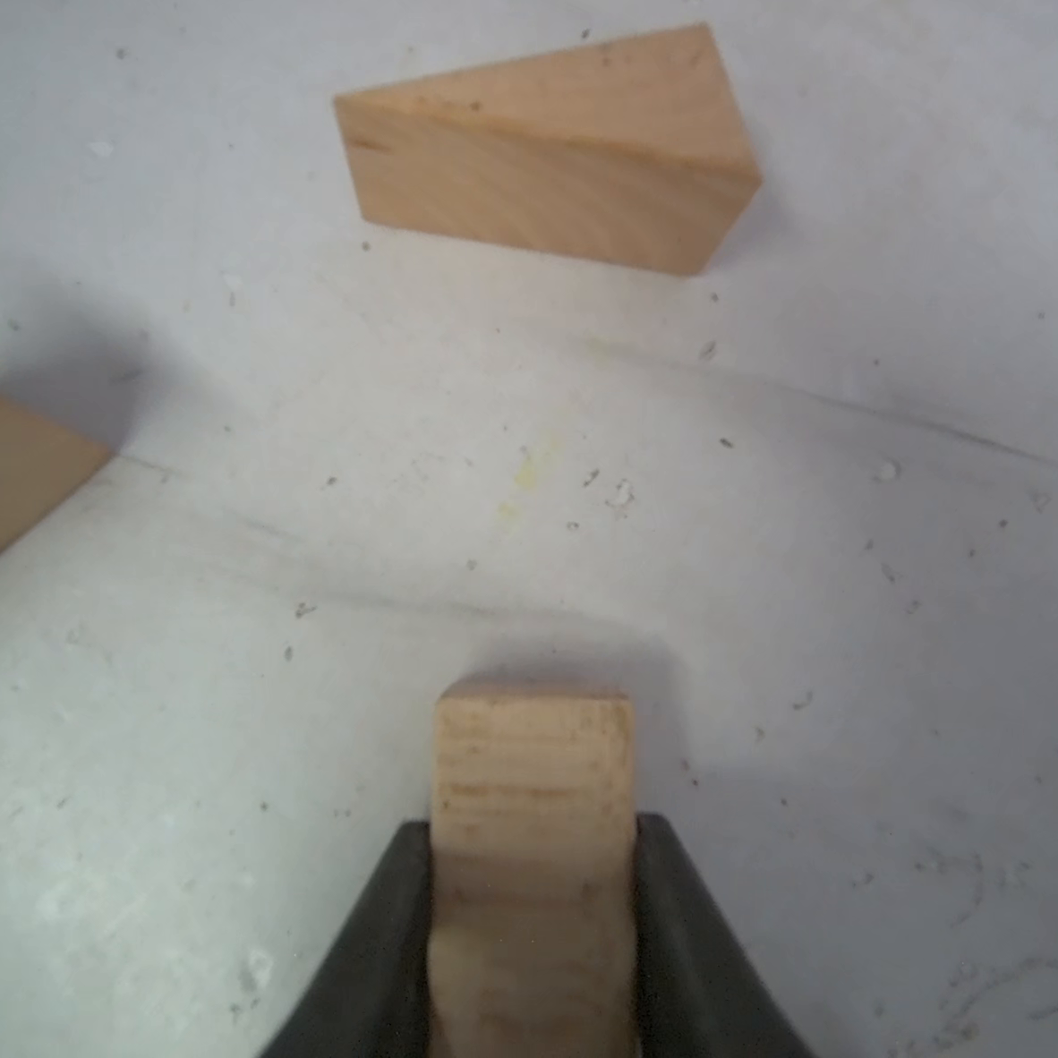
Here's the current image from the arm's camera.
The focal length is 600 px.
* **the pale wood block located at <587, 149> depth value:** 9.3 centimeters
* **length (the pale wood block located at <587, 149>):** 6.7 centimeters
